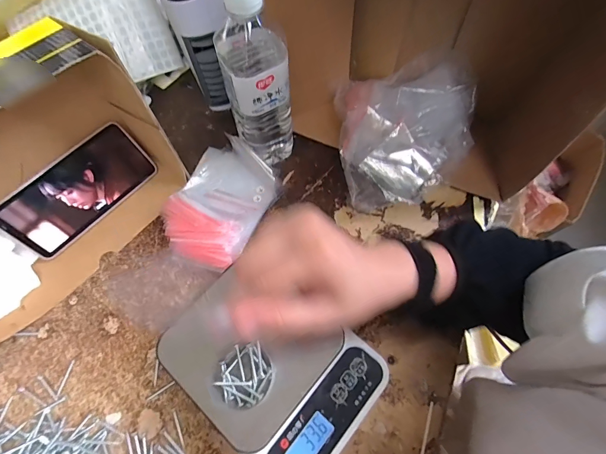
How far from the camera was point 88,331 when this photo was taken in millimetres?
360

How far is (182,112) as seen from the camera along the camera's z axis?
1.608 feet

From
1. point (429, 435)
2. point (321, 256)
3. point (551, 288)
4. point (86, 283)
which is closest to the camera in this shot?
point (321, 256)

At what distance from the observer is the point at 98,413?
326mm

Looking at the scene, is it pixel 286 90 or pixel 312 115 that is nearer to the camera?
pixel 286 90

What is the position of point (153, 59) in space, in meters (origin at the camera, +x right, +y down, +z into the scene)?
(-0.212, -0.237, 0.474)

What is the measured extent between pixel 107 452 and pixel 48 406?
0.258ft

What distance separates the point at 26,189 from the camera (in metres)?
0.358

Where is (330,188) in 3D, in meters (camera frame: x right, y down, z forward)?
(0.035, -0.049, 0.429)

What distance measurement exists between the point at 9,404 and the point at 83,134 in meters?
0.286

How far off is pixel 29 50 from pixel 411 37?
1.318 ft

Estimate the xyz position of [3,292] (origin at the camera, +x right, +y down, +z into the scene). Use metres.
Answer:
(-0.325, 0.071, 0.364)

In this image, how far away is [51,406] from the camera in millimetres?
327

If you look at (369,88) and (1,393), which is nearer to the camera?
(1,393)

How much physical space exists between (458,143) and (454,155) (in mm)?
14

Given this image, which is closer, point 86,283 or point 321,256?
point 321,256

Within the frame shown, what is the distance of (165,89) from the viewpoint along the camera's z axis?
0.508m

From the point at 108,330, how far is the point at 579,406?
41.7 centimetres

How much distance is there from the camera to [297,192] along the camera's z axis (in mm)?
428

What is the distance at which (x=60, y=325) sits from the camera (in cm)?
36.3

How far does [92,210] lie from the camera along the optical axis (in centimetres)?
40.0

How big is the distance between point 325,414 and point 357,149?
0.936 feet

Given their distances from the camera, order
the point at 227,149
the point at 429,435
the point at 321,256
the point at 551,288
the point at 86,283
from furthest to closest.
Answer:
the point at 227,149 > the point at 86,283 > the point at 429,435 > the point at 551,288 > the point at 321,256
